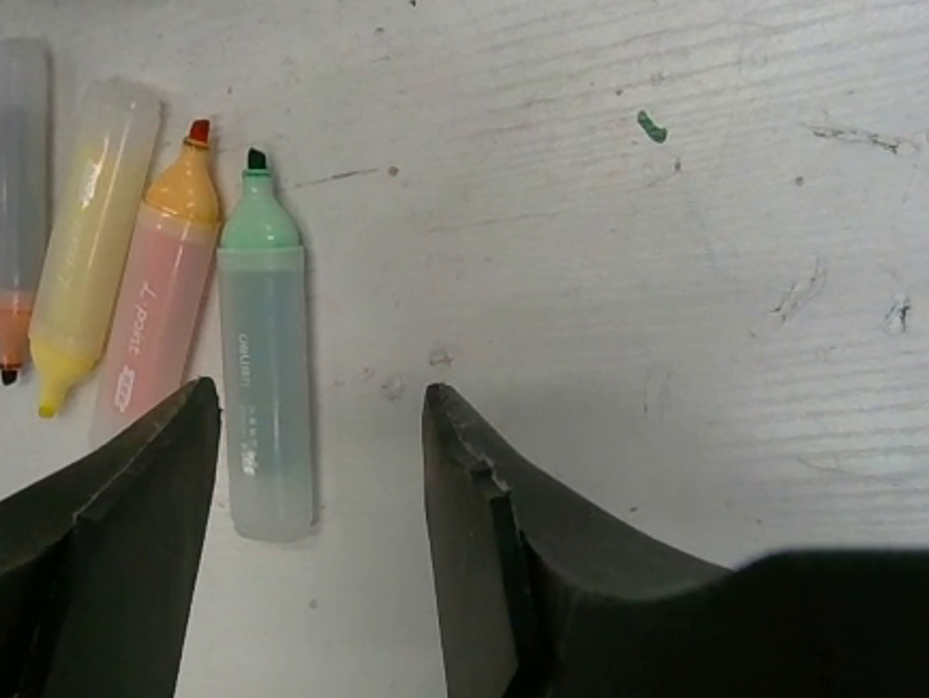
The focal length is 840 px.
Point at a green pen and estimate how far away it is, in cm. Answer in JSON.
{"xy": [266, 350], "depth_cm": 22.4}
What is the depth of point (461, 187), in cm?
20.4
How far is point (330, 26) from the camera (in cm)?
21.3
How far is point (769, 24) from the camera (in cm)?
17.3
